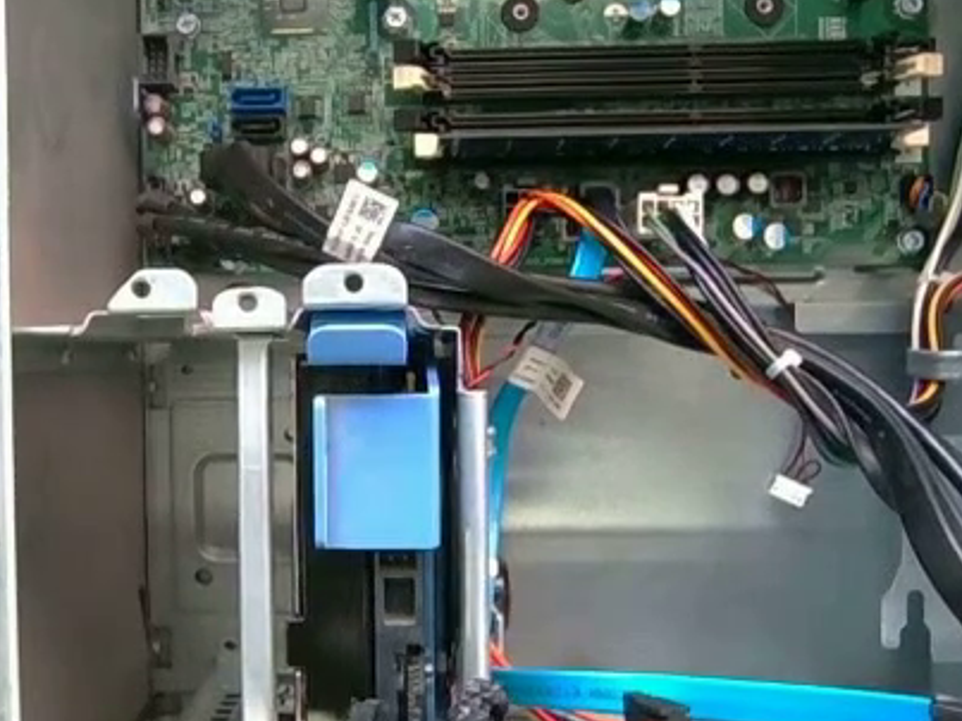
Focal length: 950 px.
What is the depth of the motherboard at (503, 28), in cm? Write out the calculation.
Physical size: about 24.3 cm
Opposite edges: (144, 28), (929, 28)
Size in pixels = 929 - 144 = 785 px
Depth = focal length * physical size / size in pixels = 950 * 24.3 / 785 = 29.4 cm
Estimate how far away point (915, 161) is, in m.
0.288
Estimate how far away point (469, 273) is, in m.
0.229
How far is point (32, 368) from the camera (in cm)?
22.0
